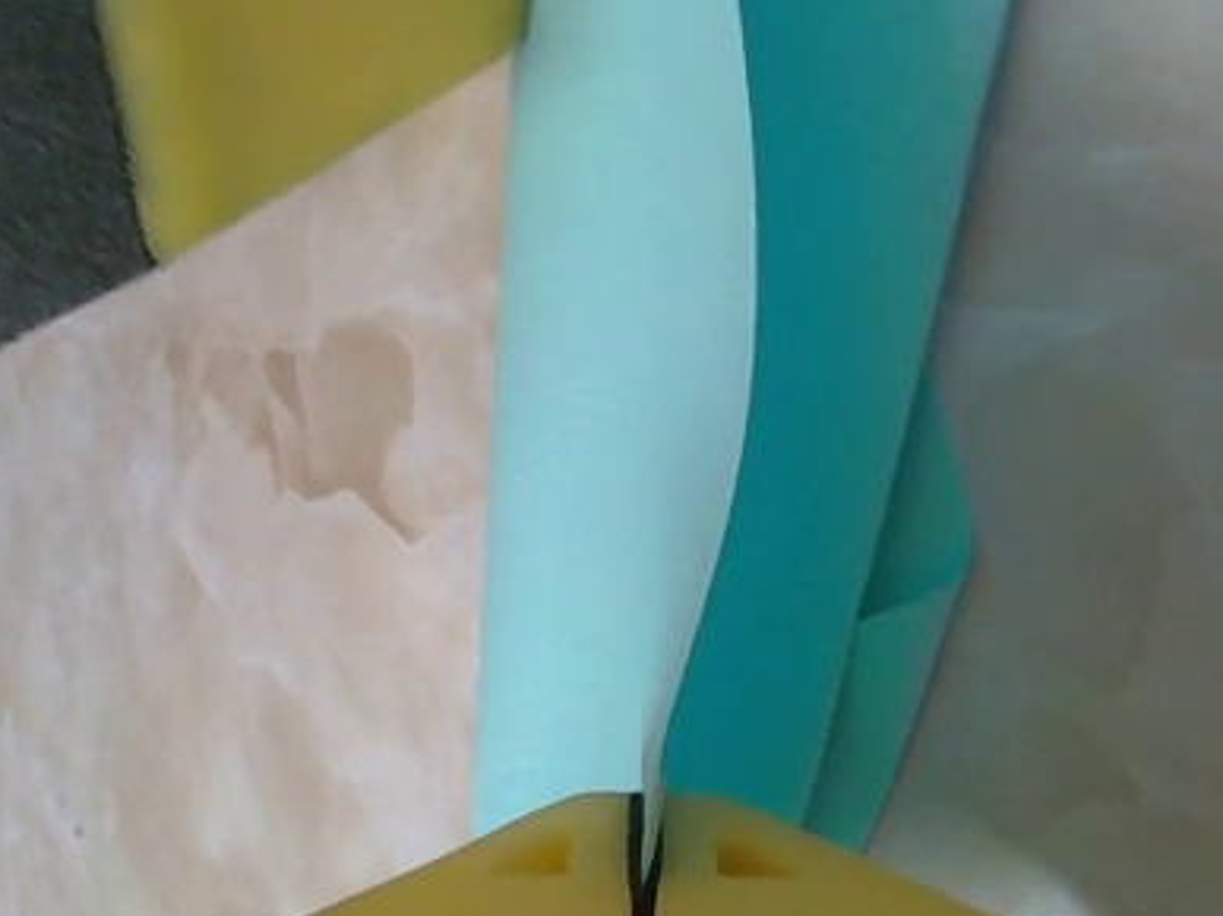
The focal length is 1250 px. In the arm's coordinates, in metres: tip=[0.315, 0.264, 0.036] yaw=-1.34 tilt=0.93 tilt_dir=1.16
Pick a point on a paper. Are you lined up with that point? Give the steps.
Paper: pixel (630, 156)
Going straight down, the gripper lands at: (823, 808)
Error right in the picture ~ -0.002 m
Error up in the picture ~ 0.055 m
Picture right, in the arm's axes = (cos(yaw), sin(yaw)) = (cos(-1.34), sin(-1.34)) = (0.229, -0.973)
Picture up, in the arm's axes = (-sin(yaw), cos(yaw)) = (0.973, 0.229)
Move = error right * picture right + error up * picture up = -0.002 * (0.229, -0.973) + 0.055 * (0.973, 0.229) = (0.053, 0.015) m
Target = tip + move = (0.315, 0.264) + (0.053, 0.015) = (0.368, 0.279) m
Distance to move = sqrt(0.053**2 + 0.015**2) = 0.055 m
Lined up (within 0.02 m)? 0.055 >= 0.02, so no
